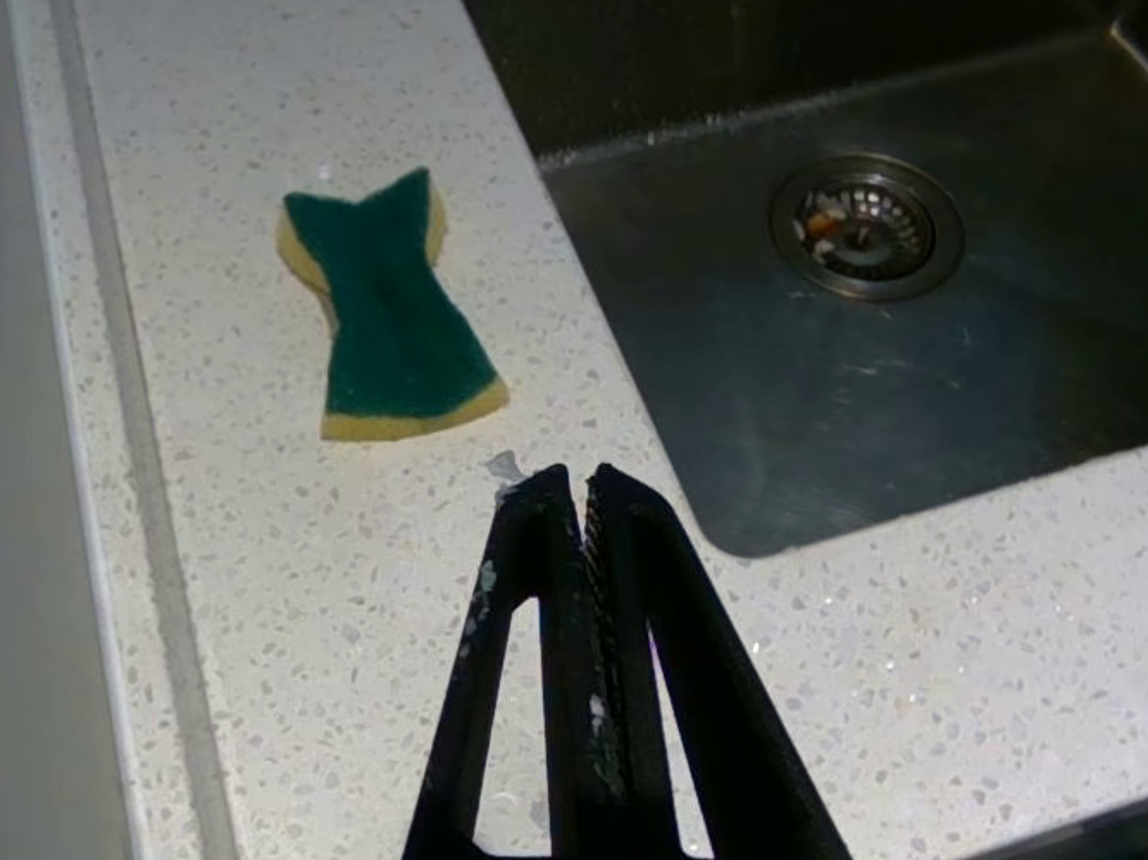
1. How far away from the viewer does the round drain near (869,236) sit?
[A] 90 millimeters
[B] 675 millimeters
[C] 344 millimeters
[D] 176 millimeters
B
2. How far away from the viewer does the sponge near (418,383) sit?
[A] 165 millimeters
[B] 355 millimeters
B
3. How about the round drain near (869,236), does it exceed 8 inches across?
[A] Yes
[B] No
B
